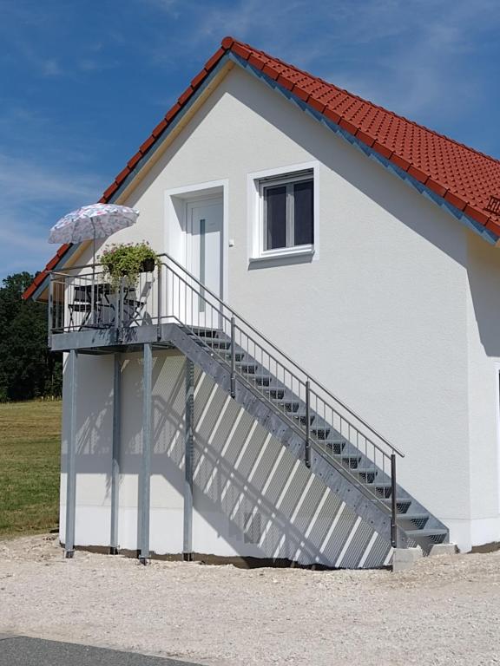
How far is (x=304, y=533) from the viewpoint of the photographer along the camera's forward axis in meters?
13.4

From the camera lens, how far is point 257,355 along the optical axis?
46.9ft

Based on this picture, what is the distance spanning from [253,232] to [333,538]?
15.3 ft

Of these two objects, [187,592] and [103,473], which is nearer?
[187,592]

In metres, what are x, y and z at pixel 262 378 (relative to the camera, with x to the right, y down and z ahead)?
(0.18, 0.65, 13.81)

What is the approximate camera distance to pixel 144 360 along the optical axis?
14.1 metres

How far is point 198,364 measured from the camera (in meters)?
13.4

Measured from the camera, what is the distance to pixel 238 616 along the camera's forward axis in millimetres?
9516

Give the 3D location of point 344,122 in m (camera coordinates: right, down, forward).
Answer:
(1.29, -2.89, 13.37)

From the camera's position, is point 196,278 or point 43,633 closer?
point 43,633

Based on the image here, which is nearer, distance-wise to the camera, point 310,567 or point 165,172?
point 310,567

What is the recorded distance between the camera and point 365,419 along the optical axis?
13.1m

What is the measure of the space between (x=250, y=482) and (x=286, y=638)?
5.65 m

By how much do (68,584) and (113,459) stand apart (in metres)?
3.94

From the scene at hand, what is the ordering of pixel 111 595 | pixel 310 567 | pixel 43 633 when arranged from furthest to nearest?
pixel 310 567 > pixel 111 595 > pixel 43 633

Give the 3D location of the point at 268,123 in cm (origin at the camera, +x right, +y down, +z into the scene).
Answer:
(28, -314, 1461)

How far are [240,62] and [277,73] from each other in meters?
0.83

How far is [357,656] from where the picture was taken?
302 inches

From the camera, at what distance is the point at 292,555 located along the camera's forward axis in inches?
530

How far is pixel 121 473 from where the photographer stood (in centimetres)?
1563

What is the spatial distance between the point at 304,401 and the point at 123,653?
239 inches

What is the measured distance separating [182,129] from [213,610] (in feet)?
27.6

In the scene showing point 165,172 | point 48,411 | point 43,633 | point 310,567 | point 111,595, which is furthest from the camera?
point 48,411
